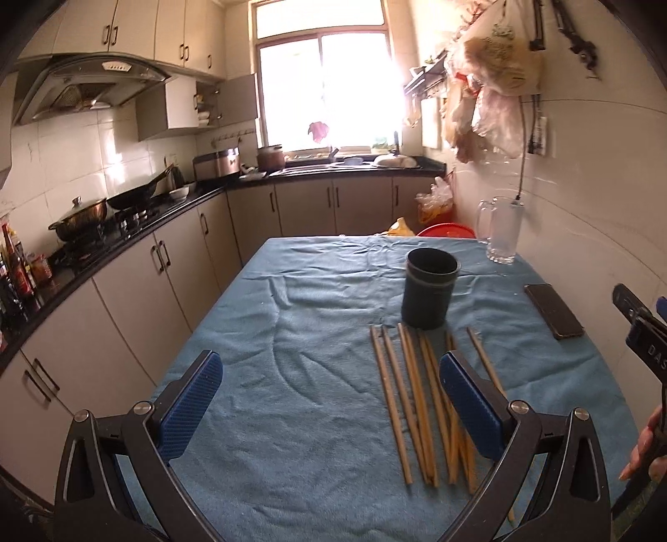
What is the true 3D distance from point [432, 382] to point [350, 396] (centimeters)? Leave out the unit.
10.3
How far off is point [334, 297] from point [487, 197] (centimeters)? Leave out the unit.
87.8
When you look at this picture and think about how far things are from the camera, which would you say is nearer, point [487, 197] or point [396, 215]?
point [487, 197]
Is the gap between the camera and point [387, 356] smaller than 20 cm?
no
